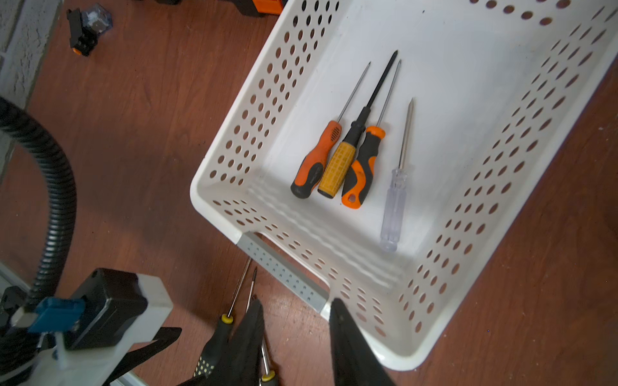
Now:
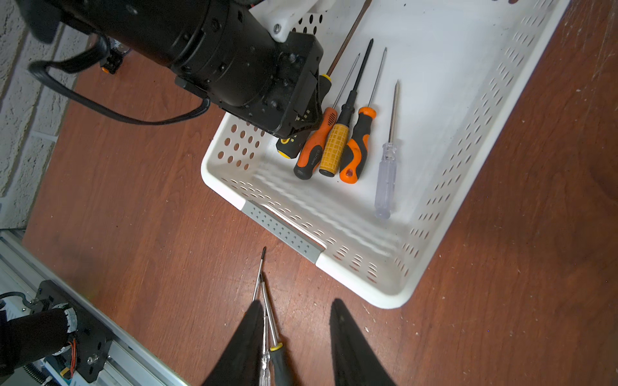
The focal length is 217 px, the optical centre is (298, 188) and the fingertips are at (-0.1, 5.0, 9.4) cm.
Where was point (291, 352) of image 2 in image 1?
[283, 380]
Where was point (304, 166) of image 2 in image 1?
[302, 184]
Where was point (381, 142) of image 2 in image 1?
[389, 165]
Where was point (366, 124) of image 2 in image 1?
[374, 144]
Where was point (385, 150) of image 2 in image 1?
[395, 177]
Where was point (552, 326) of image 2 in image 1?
[552, 371]
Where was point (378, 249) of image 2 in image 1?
[381, 280]
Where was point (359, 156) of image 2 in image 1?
[363, 181]
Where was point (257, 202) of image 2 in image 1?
[254, 232]
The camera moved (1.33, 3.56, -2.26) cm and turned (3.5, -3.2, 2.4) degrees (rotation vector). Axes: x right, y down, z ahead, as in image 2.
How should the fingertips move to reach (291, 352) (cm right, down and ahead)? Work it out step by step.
In image 1: (283, 380)
Lens distortion: small
Without the rotation = (283, 380) rotated by (-3.5, 3.2, -2.4) degrees = (303, 405)
Disparity in y = 405 − 352 = 53 px
Pixels from centre = 405 − 188 = 217 px
Depth = (focal length × move down − pixels from centre × move ahead) / disparity = (217 × 3.56 − 217 × (-2.26)) / 53 = (772.52 − (-490.42)) / 53 = 1262.94 / 53 = 23.8 cm
Right of the camera ≈ -0.7 cm
Down from the camera ≈ 17.0 cm
Offset = (right, down, depth) − fingertips = (-0.7, 17.0, 23.8) − (-0.1, 5.0, 9.4) = (-0.6, 12.0, 14.4) cm
Between the fingers? no
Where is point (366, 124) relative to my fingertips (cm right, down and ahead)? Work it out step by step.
In image 1: (374, 144)
Lens distortion: small
Without the rotation = (374, 144) rotated by (-3.5, 3.2, -2.4) degrees = (385, 153)
Disparity in y = 153 − 124 = 29 px
Pixels from centre = 153 − 188 = -35 px
Depth = (focal length × move down − pixels from centre × move ahead) / disparity = (217 × 3.56 − (-35) × (-2.26)) / 29 = (772.52 − 79.1) / 29 = 693.42 / 29 = 23.9 cm
Right of the camera ≈ 7.6 cm
Down from the camera ≈ -6.7 cm
Offset = (right, down, depth) − fingertips = (7.6, -6.7, 23.9) − (-0.1, 5.0, 9.4) = (7.7, -11.7, 14.5) cm
Between the fingers? no
